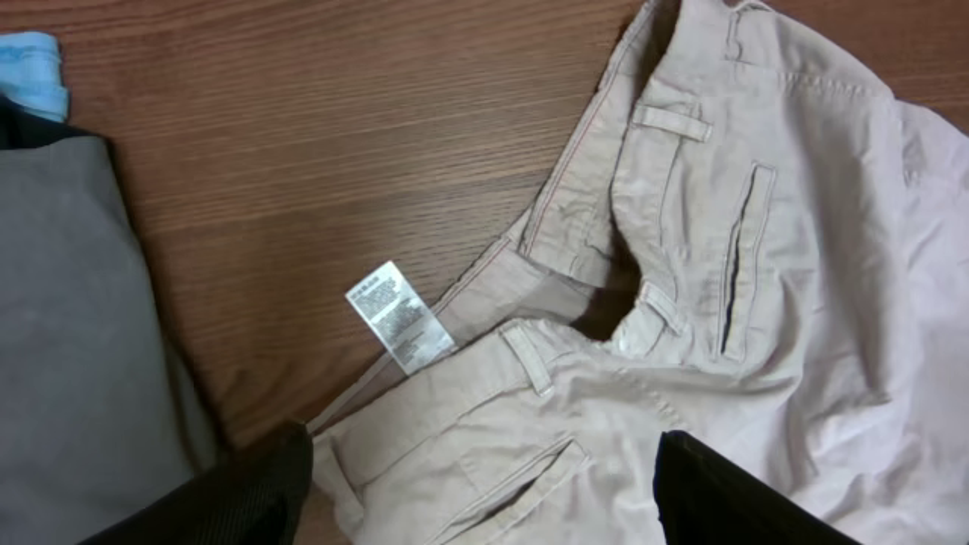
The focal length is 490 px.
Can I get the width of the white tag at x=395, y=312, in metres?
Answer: 0.036m.
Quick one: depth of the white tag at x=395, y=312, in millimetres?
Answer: 320mm.
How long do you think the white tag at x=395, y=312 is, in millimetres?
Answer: 69mm.
